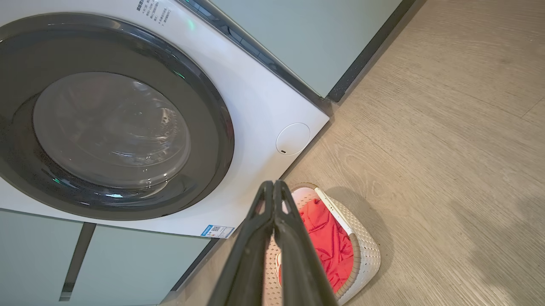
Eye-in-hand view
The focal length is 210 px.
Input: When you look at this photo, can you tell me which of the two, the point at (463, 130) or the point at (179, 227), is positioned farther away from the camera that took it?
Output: the point at (179, 227)
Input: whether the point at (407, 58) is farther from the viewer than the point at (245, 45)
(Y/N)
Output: Y
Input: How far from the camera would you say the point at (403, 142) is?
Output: The point at (403, 142) sits about 0.478 metres away.
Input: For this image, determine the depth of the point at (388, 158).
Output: Around 0.490 metres.
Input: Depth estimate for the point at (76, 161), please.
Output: 0.471 metres.
